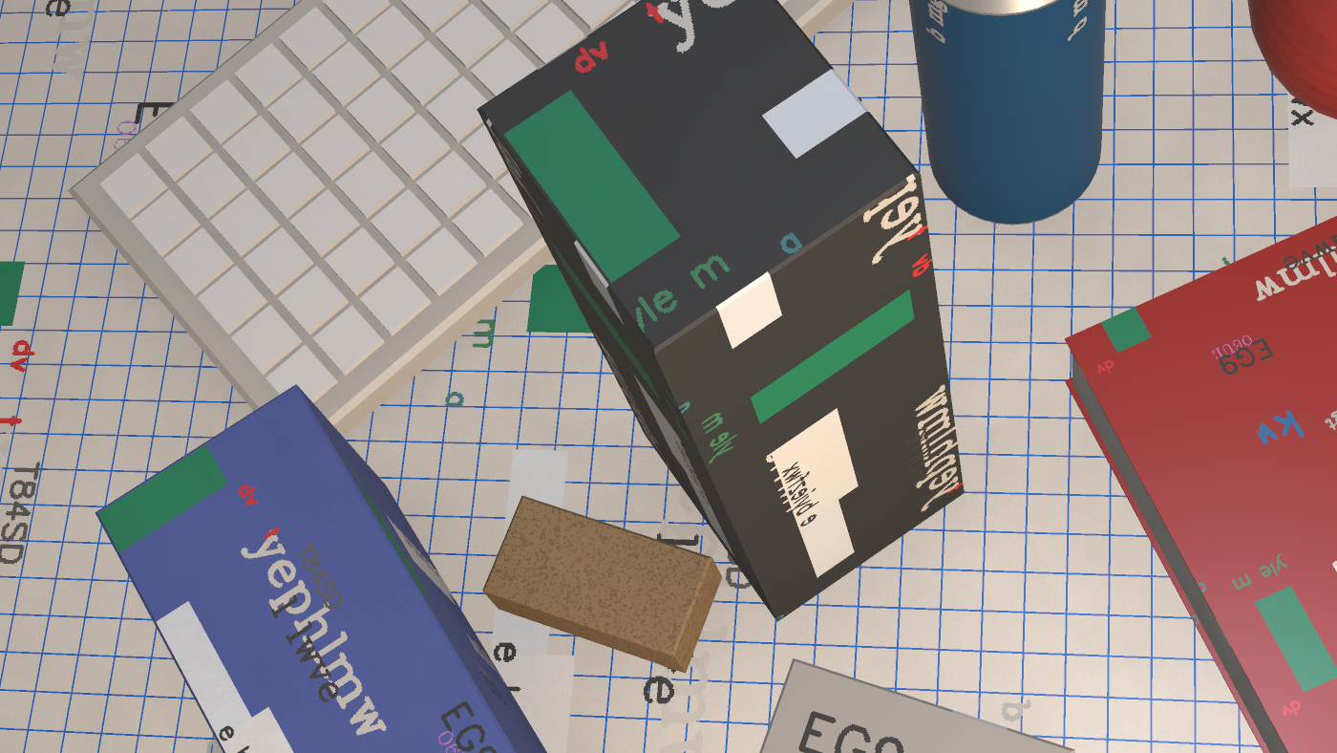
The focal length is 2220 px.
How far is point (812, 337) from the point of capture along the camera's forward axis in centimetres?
49.8

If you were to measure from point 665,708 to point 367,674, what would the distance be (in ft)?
0.36

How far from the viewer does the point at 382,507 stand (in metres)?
0.62

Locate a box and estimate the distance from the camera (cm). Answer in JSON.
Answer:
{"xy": [604, 583], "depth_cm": 64.1}

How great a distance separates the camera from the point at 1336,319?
24.44 inches

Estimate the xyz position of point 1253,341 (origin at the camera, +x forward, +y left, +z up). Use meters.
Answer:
(0.622, -0.164, 0.010)

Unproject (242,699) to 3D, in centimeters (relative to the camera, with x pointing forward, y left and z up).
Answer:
(57.6, 11.1, -8.4)

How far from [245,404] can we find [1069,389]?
25.8 cm

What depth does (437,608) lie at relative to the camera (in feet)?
1.96

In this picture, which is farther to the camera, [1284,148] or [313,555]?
[1284,148]

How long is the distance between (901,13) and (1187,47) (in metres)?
0.09

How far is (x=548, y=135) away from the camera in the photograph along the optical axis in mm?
479

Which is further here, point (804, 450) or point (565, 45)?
point (565, 45)

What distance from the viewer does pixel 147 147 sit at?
0.73 m

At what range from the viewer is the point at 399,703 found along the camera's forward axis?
0.57m

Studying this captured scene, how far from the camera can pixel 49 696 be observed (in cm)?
68.1

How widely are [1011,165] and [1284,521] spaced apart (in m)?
0.13
